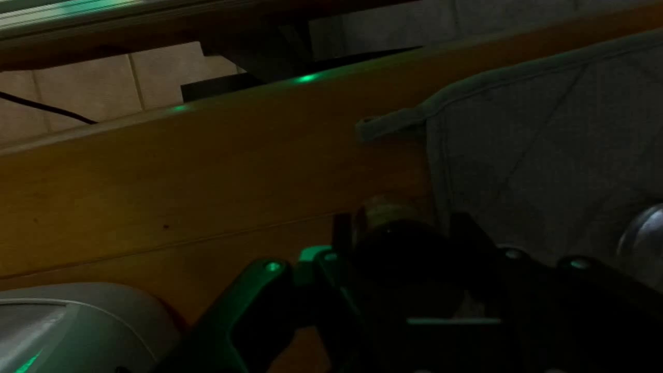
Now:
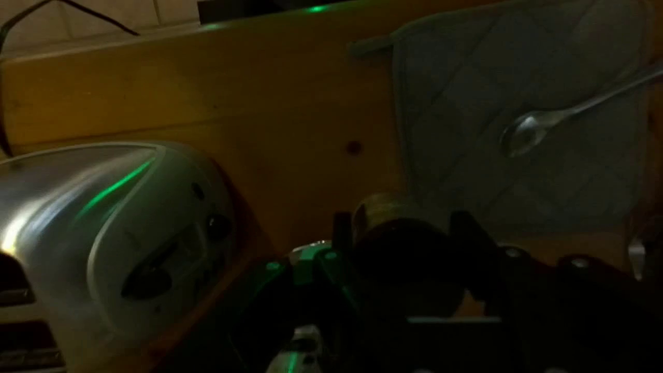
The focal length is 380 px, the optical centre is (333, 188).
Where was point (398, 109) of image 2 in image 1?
[442, 212]
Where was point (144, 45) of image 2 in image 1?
[63, 146]
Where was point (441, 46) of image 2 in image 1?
[500, 117]
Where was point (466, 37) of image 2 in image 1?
[537, 100]
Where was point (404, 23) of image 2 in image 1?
[439, 88]
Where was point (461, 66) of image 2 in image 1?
[534, 143]
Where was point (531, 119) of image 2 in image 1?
[658, 214]
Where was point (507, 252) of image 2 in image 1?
on the gripper
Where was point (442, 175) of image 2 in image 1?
hidden
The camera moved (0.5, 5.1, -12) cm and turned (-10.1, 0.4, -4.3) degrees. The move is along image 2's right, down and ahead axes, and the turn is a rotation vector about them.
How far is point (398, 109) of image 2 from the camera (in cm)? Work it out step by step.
In image 1: (442, 212)
Lens distortion: small
With the camera's turn undone = (442, 212) rotated by (10.1, -0.4, 4.3) degrees = (440, 153)
Shift in y = 153 - 109 = 44 px
Pixels from centre = 153 - 188 = -35 px
Depth = (focal length * move down - pixels from centre * move ahead) / shift = (380 * 5.1 - (-35) * (-12)) / 44 = (1938 - 420) / 44 = 1518 / 44 = 34.5 cm
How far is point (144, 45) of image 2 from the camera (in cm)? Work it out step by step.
In image 1: (63, 146)
Lens distortion: small
With the camera's turn undone = (63, 146) rotated by (10.1, -0.4, 4.3) degrees = (54, 54)
Shift in x = 54 - 144 = -90 px
Pixels from centre = 54 - 333 = -279 px
Depth = (focal length * move right - pixels from centre * move ahead) / shift = (380 * 0.5 - (-279) * (-12)) / (-90) = (190 - 3348) / (-90) = -3158 / (-90) = 35.1 cm
